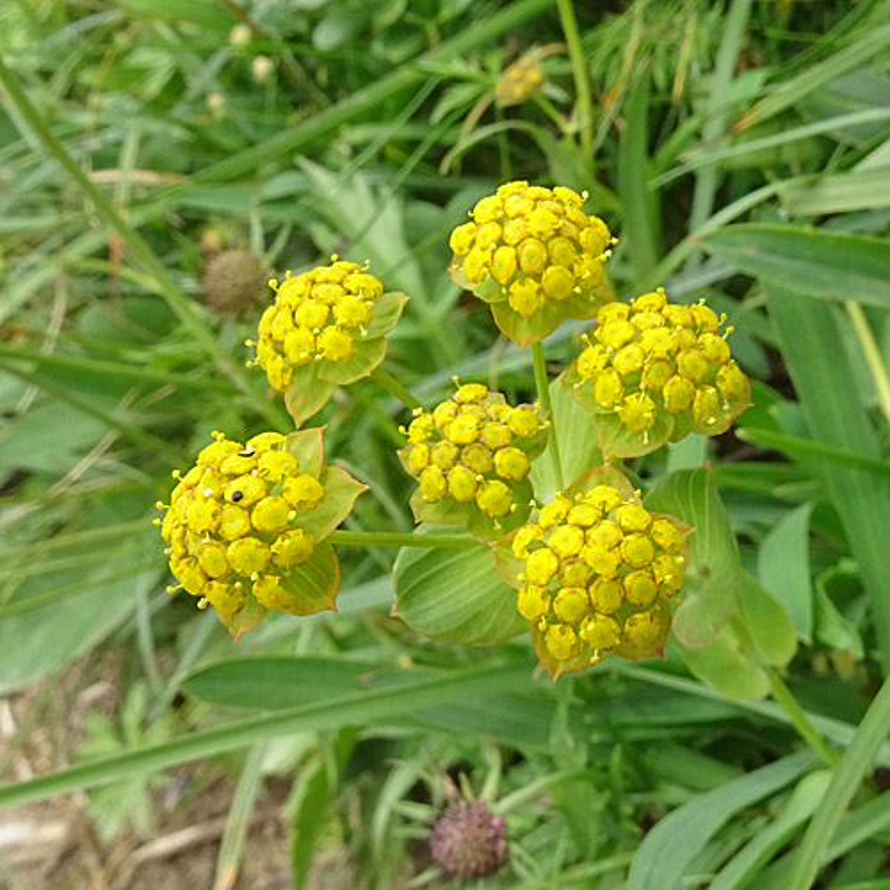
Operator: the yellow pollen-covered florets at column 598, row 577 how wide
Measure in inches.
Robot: 0.5 in
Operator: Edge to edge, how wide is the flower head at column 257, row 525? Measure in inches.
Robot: 0.5 in
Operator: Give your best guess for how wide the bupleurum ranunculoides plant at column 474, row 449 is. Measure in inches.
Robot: 1.7 in
